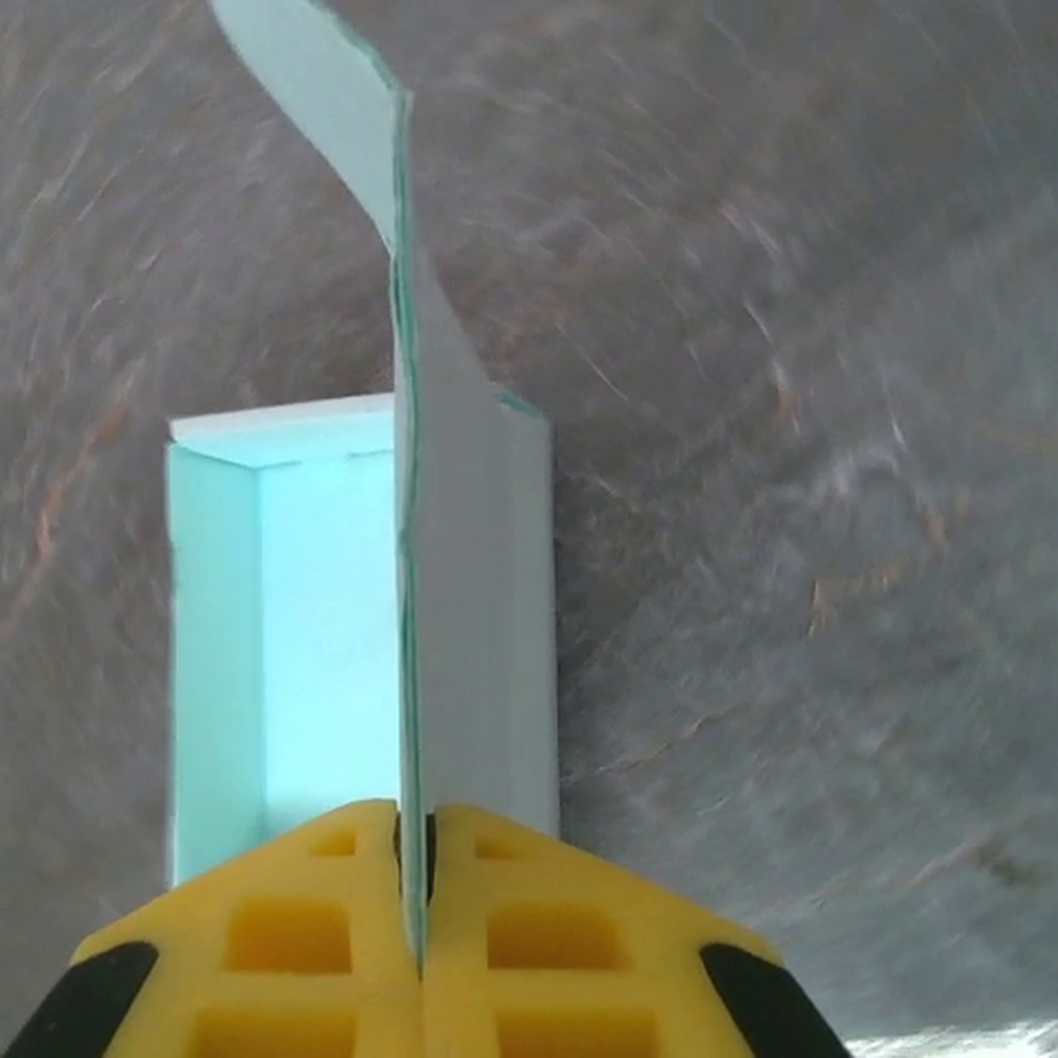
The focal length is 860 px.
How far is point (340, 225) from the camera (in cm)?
28.7
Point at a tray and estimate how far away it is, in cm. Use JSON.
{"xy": [281, 638], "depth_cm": 27.8}
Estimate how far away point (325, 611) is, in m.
0.27
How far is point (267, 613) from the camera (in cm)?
28.0
